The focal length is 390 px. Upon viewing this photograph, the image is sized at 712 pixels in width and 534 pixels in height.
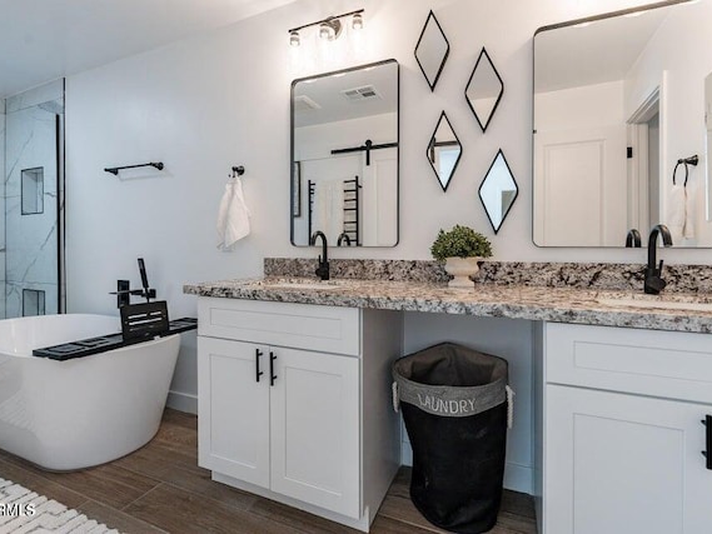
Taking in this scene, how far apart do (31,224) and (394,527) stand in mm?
3477

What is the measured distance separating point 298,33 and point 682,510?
2406 millimetres

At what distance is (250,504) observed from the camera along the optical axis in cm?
158

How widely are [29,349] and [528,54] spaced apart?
3.21 meters

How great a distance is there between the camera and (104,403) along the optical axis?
1.81m

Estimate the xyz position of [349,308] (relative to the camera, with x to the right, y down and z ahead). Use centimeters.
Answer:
(-2, 14, 136)

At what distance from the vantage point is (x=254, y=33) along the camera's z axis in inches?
87.0

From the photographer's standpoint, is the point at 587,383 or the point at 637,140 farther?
the point at 637,140

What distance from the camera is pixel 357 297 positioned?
1326mm

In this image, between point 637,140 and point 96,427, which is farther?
point 96,427

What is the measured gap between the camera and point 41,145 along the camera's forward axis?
9.98 ft

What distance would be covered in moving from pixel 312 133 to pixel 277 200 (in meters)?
0.41

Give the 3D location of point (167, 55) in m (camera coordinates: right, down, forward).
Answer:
(-1.22, -1.36, 2.49)

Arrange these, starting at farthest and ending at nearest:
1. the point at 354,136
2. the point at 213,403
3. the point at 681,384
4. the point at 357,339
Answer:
the point at 354,136 > the point at 213,403 > the point at 357,339 > the point at 681,384

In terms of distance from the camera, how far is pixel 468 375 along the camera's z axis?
1673 mm

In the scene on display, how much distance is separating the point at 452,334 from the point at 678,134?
1134mm

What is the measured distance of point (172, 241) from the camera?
2.50 m

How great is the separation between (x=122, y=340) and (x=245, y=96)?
4.85 ft

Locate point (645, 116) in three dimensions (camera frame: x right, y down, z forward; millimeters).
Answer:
(1081, -562, 1497)

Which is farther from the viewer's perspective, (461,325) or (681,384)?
(461,325)

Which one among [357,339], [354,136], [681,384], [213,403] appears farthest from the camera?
[354,136]

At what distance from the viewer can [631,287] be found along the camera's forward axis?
1.50 meters

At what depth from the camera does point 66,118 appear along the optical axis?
291 centimetres
